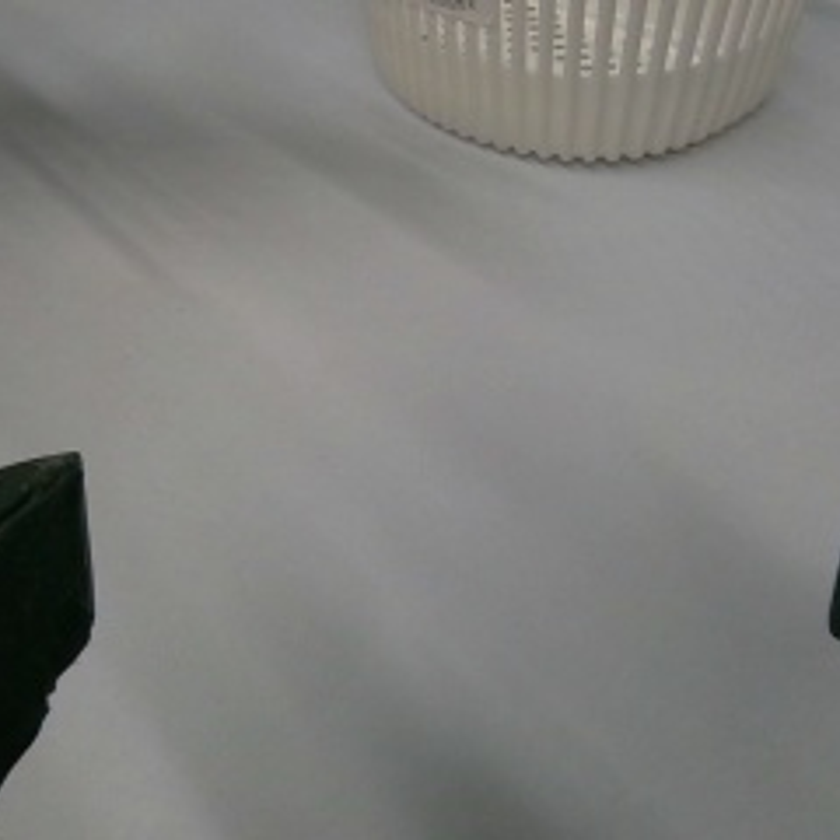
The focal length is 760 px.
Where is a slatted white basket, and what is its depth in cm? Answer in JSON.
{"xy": [572, 78], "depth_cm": 21.9}
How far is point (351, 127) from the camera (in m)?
0.275
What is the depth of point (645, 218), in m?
0.227
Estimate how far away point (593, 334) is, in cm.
20.3
